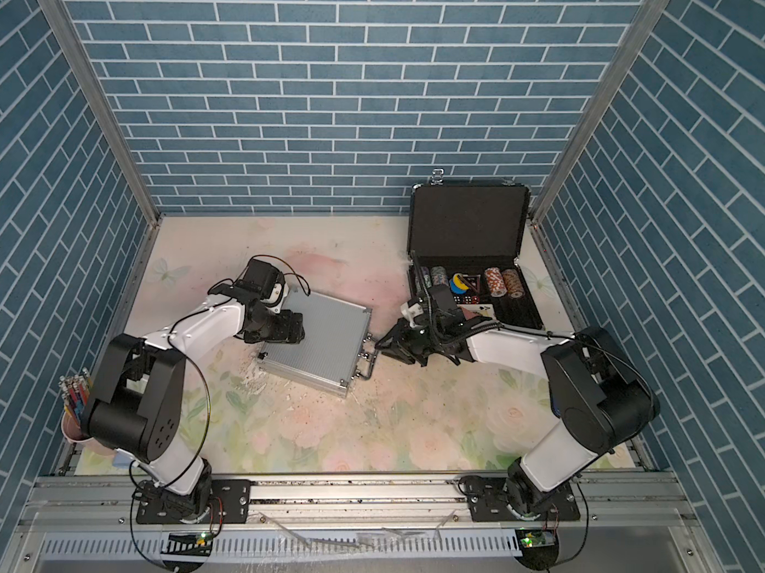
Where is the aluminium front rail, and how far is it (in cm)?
(53, 506), 76.1 cm
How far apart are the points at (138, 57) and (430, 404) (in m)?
1.002
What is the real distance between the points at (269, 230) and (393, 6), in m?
0.651
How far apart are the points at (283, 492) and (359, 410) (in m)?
0.217
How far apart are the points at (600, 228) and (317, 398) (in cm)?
79.5
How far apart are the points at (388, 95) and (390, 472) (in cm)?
83.0
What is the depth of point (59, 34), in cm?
83.3
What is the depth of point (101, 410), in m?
0.464
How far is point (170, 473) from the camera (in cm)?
56.9
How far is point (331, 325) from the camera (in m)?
0.925
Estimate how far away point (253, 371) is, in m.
0.919
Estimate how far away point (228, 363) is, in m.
0.929
